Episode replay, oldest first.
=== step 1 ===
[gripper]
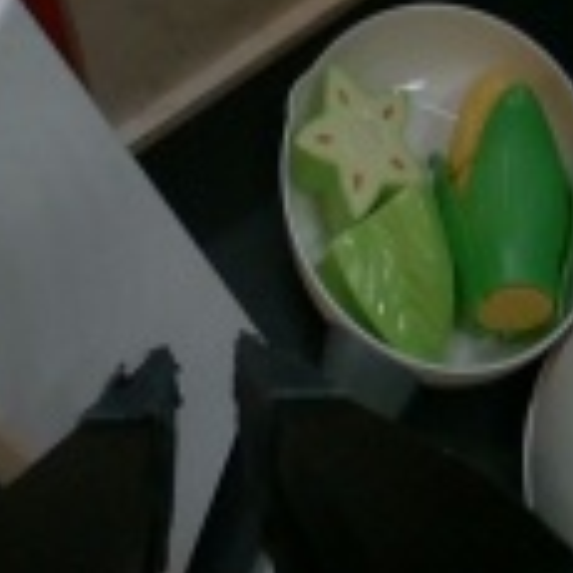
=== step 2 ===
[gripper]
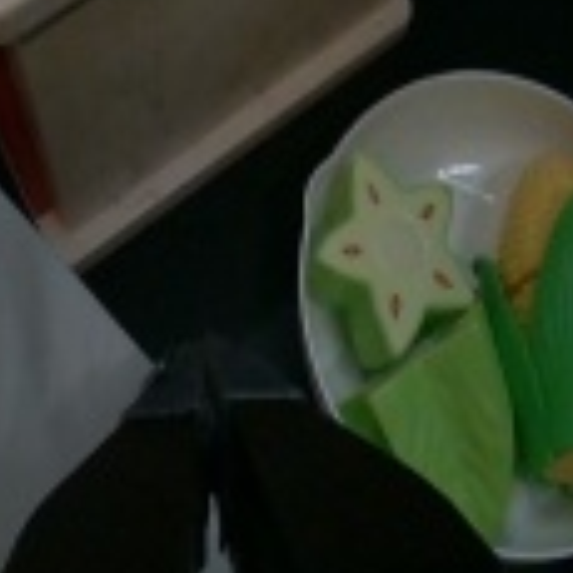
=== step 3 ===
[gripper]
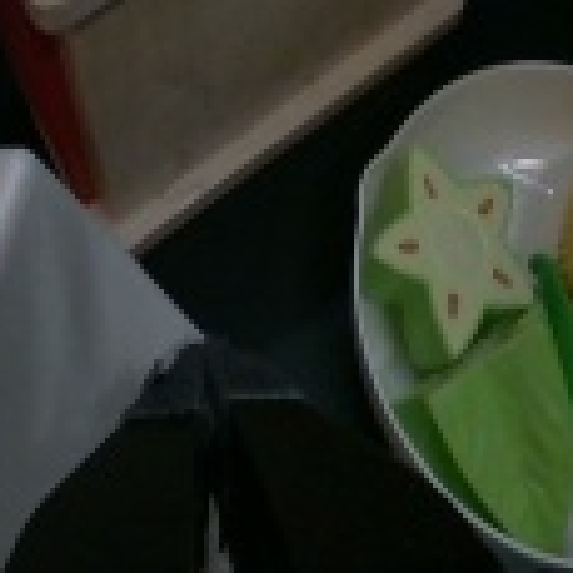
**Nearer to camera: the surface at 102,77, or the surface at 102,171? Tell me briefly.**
Going with the surface at 102,77.

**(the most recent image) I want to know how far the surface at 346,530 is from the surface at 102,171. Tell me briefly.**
Around 16.6 centimeters.

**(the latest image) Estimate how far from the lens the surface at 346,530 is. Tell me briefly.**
The surface at 346,530 sits about 8.5 centimeters away.

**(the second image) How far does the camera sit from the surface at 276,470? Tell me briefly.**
Depth: 9.7 centimeters.

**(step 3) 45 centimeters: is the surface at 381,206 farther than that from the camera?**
no

